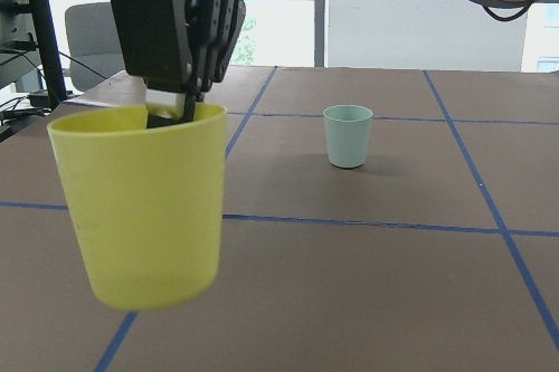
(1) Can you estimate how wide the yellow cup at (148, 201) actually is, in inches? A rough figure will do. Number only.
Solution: 3
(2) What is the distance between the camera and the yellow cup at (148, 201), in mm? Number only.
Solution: 246
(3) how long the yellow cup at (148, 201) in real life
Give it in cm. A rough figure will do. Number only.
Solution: 11
